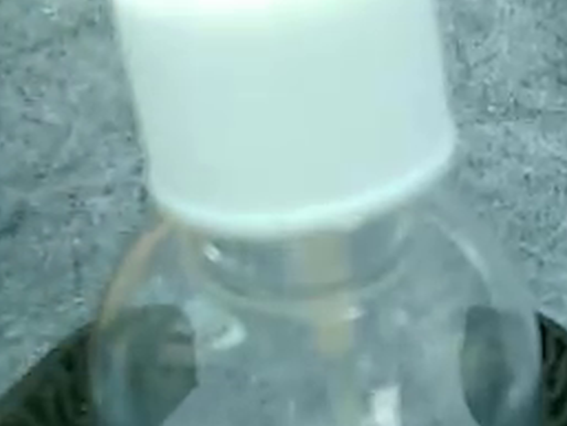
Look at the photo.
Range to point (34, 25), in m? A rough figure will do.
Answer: That's 0.20 m.
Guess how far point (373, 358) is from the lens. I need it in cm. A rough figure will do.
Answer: About 9 cm from the camera.
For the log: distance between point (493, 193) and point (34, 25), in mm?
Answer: Straight line: 96 mm.
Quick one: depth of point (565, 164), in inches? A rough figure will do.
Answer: Roughly 7 in.
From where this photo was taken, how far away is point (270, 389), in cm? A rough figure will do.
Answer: Depth: 9 cm.
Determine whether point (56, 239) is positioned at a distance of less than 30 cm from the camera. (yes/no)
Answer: Yes
